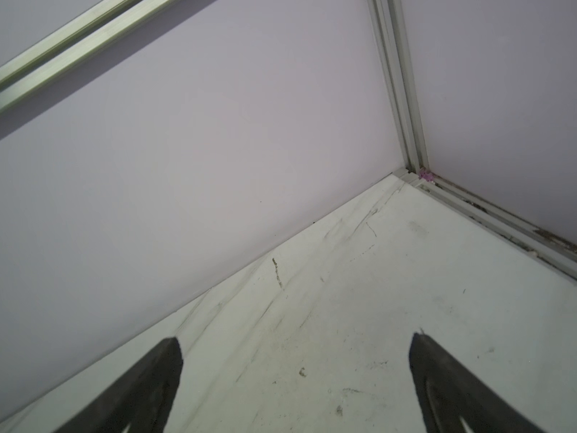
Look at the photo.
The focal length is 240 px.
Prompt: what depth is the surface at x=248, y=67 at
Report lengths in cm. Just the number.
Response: 35.0

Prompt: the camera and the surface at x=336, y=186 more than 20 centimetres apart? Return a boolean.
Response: true

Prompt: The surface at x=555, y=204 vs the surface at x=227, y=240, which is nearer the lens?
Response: surface at x=555, y=204

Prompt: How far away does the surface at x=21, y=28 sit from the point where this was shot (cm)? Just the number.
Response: 26.8

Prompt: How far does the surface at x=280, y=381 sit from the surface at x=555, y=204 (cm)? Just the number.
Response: 36.5

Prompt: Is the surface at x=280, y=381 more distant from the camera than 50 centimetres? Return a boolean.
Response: false

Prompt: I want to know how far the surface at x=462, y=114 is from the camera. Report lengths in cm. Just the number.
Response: 31.7

